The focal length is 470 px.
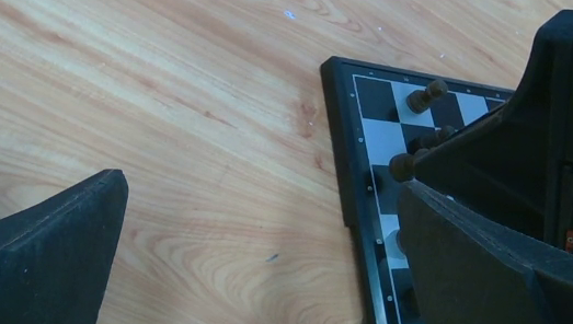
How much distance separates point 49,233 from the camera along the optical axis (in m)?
0.096

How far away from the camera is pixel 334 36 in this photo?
34.6cm

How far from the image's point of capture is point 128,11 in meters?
0.271

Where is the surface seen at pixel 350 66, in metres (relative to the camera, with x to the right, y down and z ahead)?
(0.043, -0.065, 0.319)

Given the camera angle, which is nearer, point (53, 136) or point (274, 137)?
point (53, 136)

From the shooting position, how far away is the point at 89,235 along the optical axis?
11.8 centimetres

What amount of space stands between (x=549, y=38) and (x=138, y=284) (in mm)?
198

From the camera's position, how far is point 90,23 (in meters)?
0.257

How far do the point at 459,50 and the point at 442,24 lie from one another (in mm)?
28

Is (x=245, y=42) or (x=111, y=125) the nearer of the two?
(x=111, y=125)

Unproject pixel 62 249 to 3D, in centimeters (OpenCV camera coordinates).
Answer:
(-4.9, 1.9, 10.3)

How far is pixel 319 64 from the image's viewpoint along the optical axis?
1.080ft

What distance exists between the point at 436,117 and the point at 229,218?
173 millimetres

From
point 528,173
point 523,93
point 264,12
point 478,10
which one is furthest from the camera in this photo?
point 478,10

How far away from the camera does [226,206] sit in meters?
0.260

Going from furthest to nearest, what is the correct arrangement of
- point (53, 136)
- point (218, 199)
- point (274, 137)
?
point (274, 137), point (218, 199), point (53, 136)

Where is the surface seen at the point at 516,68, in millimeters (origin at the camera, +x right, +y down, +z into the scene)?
(214, -88, 445)

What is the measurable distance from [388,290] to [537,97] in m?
0.140

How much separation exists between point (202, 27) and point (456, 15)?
0.254 metres

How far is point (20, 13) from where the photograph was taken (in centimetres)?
23.9

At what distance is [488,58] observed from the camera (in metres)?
0.429

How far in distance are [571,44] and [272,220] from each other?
0.560ft

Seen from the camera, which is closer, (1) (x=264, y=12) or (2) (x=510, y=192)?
(2) (x=510, y=192)
